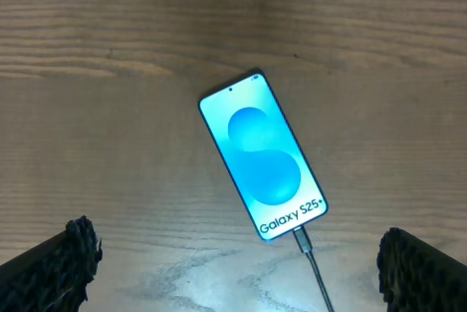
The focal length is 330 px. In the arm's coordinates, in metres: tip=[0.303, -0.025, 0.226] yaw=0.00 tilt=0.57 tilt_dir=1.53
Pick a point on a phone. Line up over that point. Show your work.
Phone: pixel (241, 112)
Spot straight below the gripper: (232, 192)
Offset right in the image ≈ 0.008 m
Offset up in the image ≈ 0.080 m
Image right, in the arm's axes = (cos(yaw), sin(yaw)) = (cos(0.00), sin(0.00)) = (1.000, 0.000)
Image up, in the arm's axes = (-sin(yaw), cos(yaw)) = (0.000, 1.000)
Move = offset right × image right + offset up × image up = 0.008 × (1.000, 0.000) + 0.080 × (0.000, 1.000) = (0.008, 0.080) m
Target = tip + move = (0.303, -0.025) + (0.008, 0.080) = (0.311, 0.055) m
Length of the move = √(0.008² + 0.080²) = 0.080 m
Lined up before moving (within 0.02 m)? 0.080 ≥ 0.02, so no
